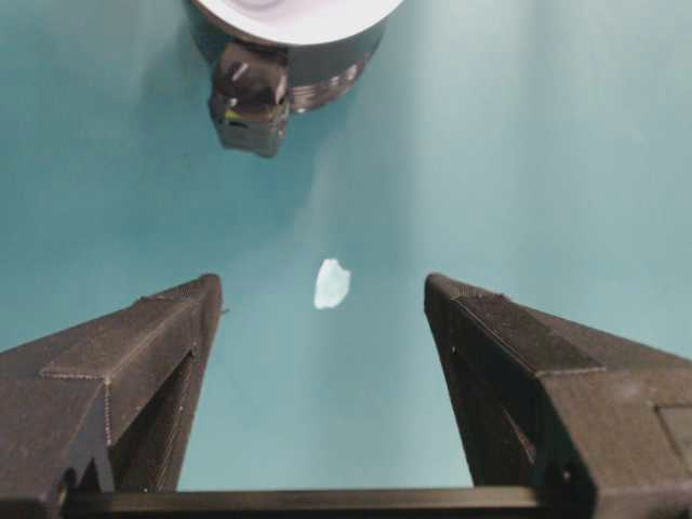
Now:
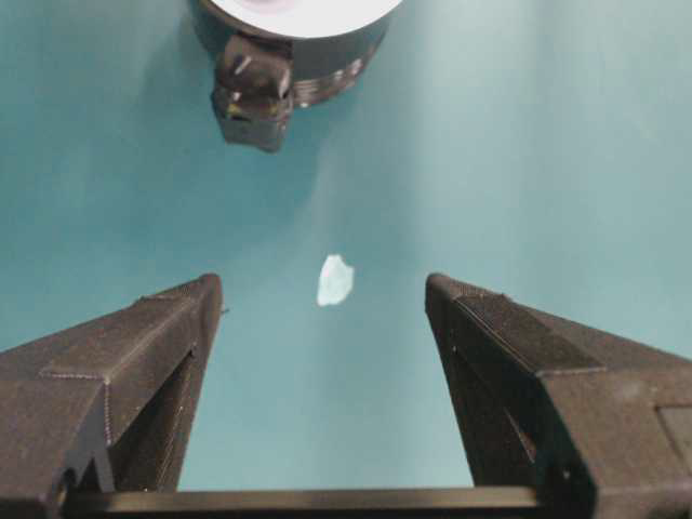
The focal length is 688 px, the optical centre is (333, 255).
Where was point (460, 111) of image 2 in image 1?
[455, 115]
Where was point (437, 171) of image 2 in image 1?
[433, 174]
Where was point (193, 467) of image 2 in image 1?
[192, 467]
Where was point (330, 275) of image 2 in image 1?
[327, 278]
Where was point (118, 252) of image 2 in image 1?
[118, 256]
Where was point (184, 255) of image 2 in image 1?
[183, 259]
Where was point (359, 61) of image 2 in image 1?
[355, 66]
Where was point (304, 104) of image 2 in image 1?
[301, 109]
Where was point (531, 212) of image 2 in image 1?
[526, 214]
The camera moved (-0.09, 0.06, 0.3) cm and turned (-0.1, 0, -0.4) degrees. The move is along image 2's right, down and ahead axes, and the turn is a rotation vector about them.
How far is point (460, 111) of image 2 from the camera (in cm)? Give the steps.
In image 1: (455, 115)
Lens distortion: small
Corrected for the turn = (455, 115) rotated by (0.1, 0, 0.4) degrees = (456, 115)
Shift in x = 456 − 460 = -4 px, too small to triangulate
Estimated depth ≈ 26.3 cm
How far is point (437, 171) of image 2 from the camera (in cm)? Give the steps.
In image 1: (433, 174)
Lens distortion: small
Corrected for the turn = (433, 174) rotated by (0.1, 0, 0.4) degrees = (434, 173)
Shift in x = 434 − 437 = -3 px, too small to triangulate
Estimated depth ≈ 25.9 cm
